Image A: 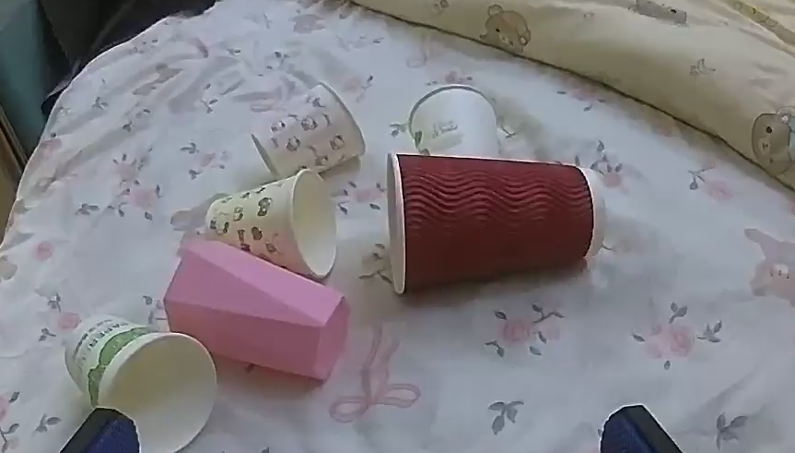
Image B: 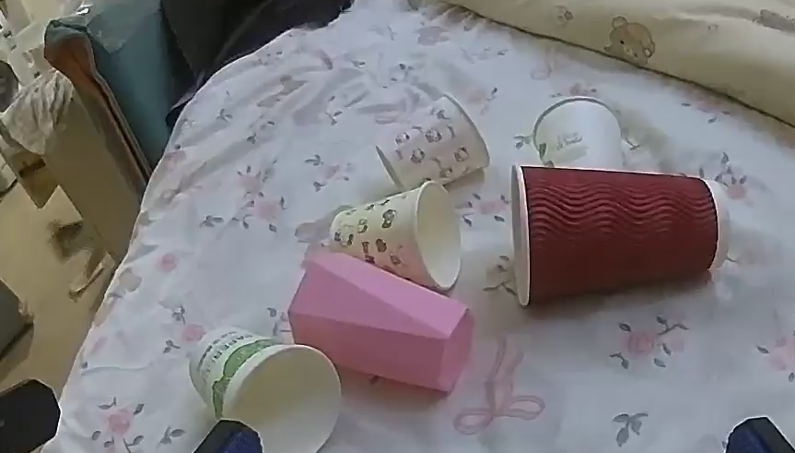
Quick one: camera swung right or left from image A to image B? Left
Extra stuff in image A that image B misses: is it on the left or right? Right
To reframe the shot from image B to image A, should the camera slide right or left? Right
